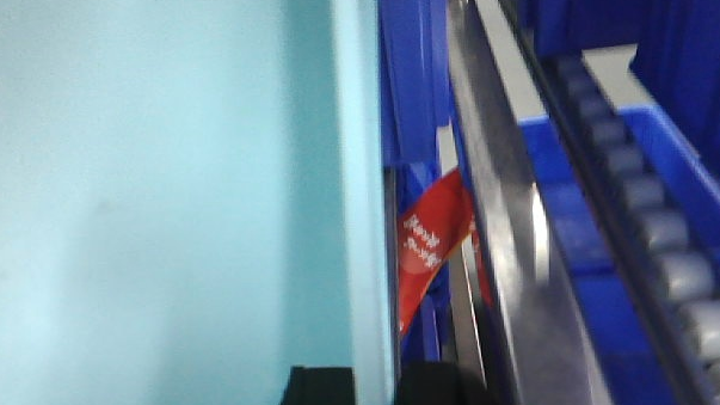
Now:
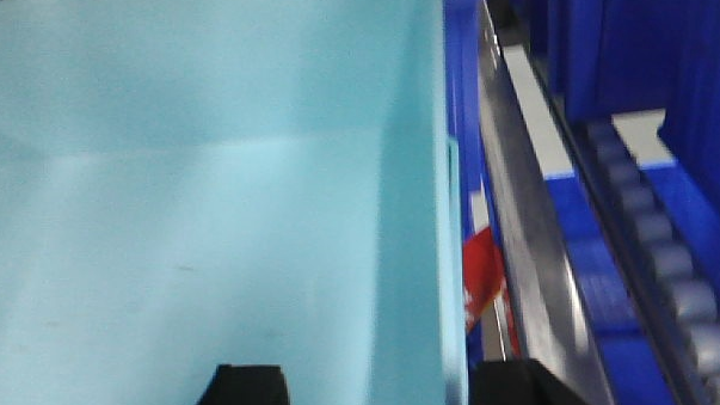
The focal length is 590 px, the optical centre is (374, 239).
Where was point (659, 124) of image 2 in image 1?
[631, 59]
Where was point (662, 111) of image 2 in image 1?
[634, 46]
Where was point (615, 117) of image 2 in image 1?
[586, 53]
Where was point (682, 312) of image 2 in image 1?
[652, 243]
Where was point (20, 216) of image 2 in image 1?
out of view
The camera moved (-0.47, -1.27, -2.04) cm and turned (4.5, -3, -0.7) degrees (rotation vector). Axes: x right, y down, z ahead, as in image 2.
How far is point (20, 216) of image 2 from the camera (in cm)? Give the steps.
Same point in image 1: out of view, so can't triangulate
Depth: about 32.2 cm
